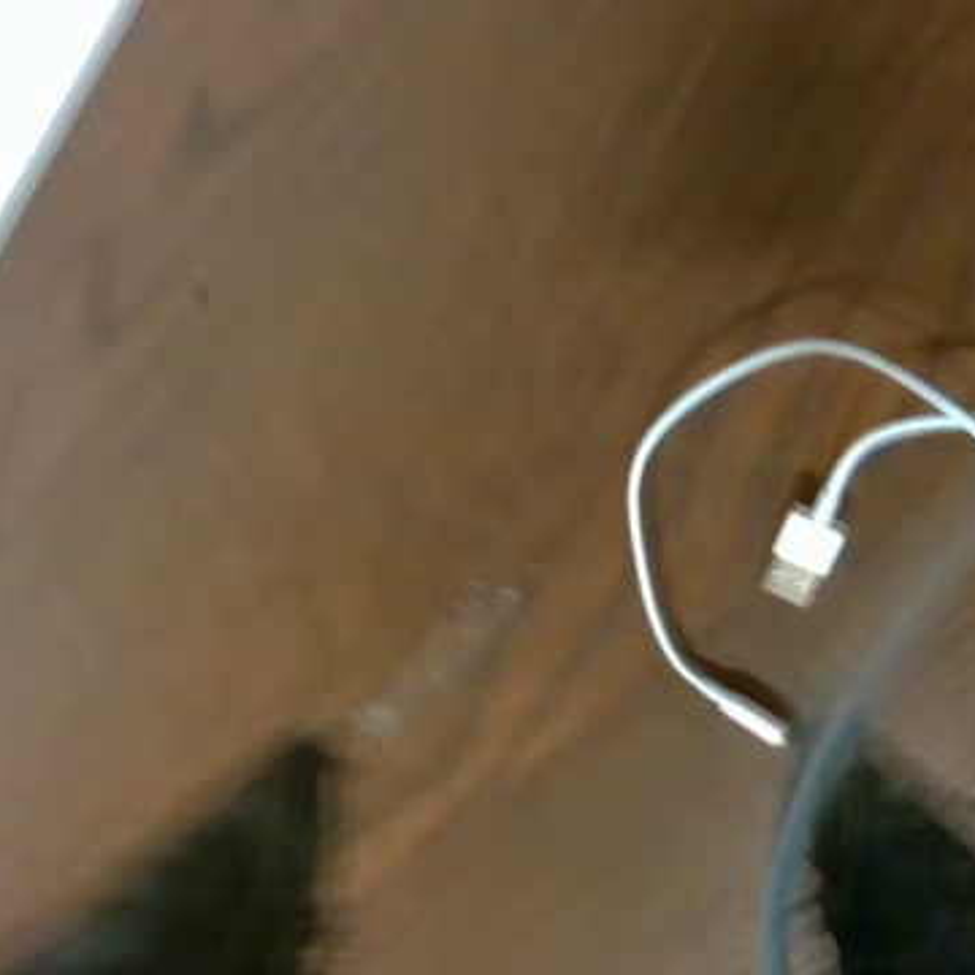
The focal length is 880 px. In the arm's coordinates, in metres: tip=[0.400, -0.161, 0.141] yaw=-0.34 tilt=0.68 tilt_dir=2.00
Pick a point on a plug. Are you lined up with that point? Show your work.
Plug: at (811, 540)
Going straight down, the gripper lands at: (836, 643)
Offset right in the picture ≈ -0.006 m
Offset up in the picture ≈ 0.026 m
Picture right, in the arm's axes = (cos(yaw), sin(yaw)) = (cos(-0.34), sin(-0.34)) = (0.943, -0.333)
Picture up, in the arm's axes = (-sin(yaw), cos(yaw)) = (0.333, 0.943)
Move = offset right × picture right + offset up × picture up = -0.006 × (0.943, -0.333) + 0.026 × (0.333, 0.943) = (0.003, 0.027) m
Target = tip + move = (0.400, -0.161) + (0.003, 0.027) = (0.403, -0.134) m
Distance to move = √(0.003² + 0.027²) = 0.027 m
Lined up (within 0.02 m)? 0.027 ≥ 0.02, so no
